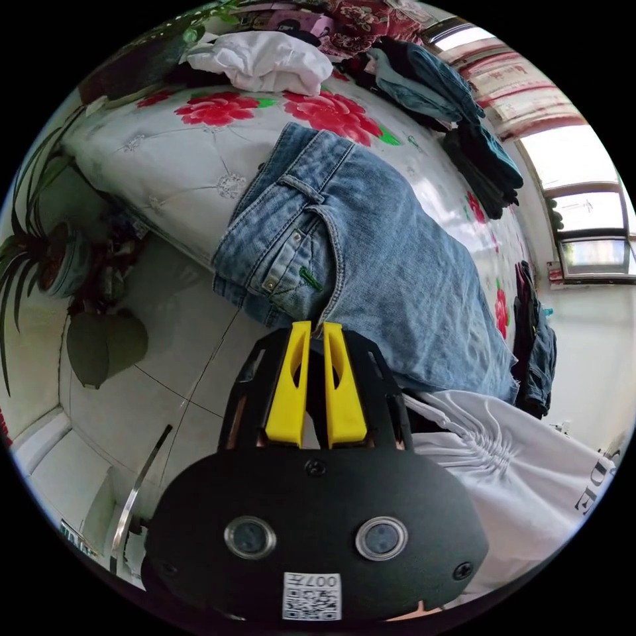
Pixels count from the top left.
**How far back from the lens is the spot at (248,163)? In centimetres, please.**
approximately 17.9cm

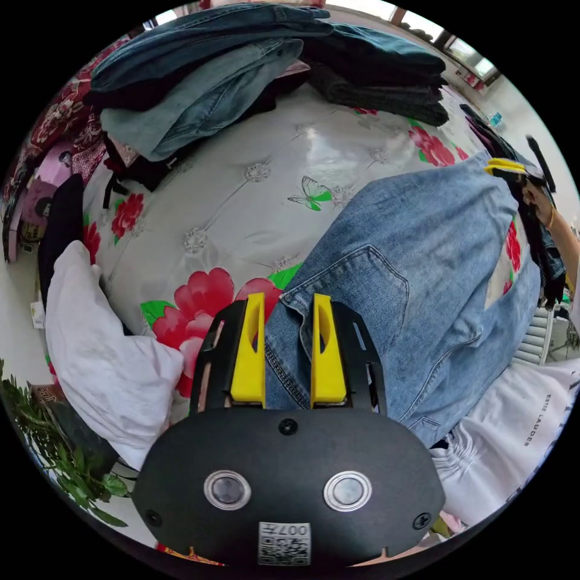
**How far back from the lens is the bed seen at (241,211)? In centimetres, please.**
approximately 21.2cm

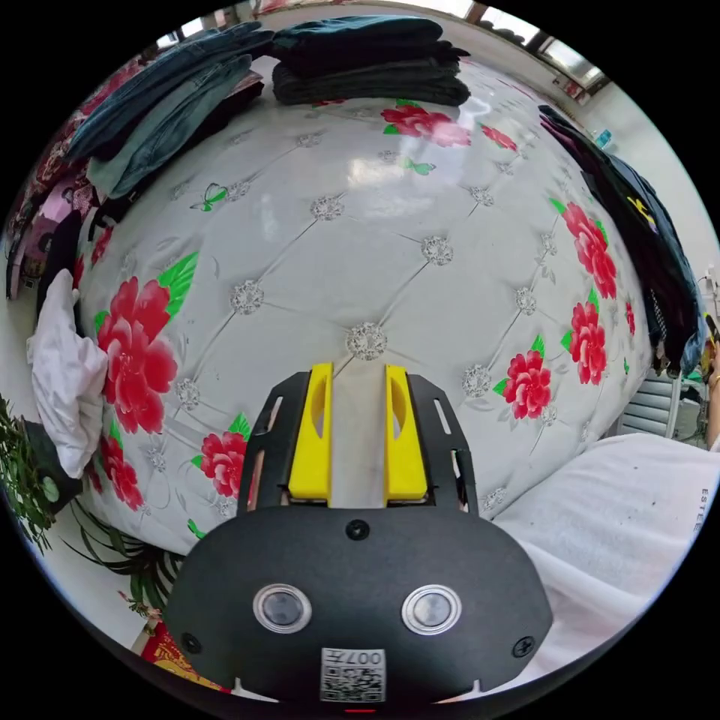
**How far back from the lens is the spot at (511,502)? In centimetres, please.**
approximately 20.4cm

